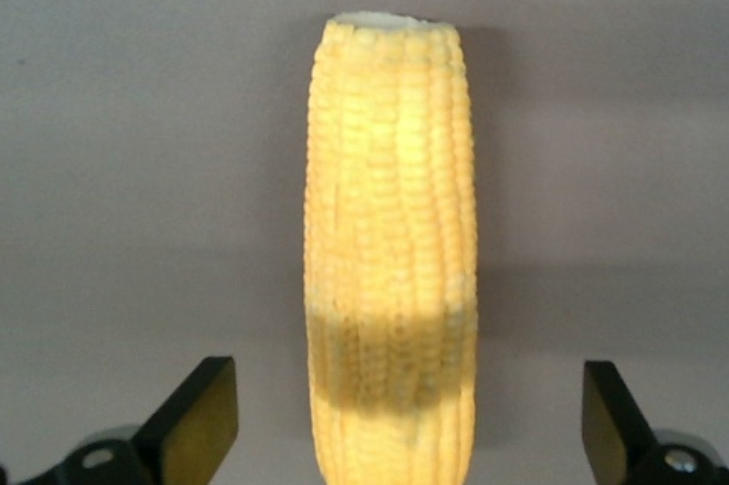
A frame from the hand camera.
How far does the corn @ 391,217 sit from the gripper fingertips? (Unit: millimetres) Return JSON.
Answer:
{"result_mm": 54}
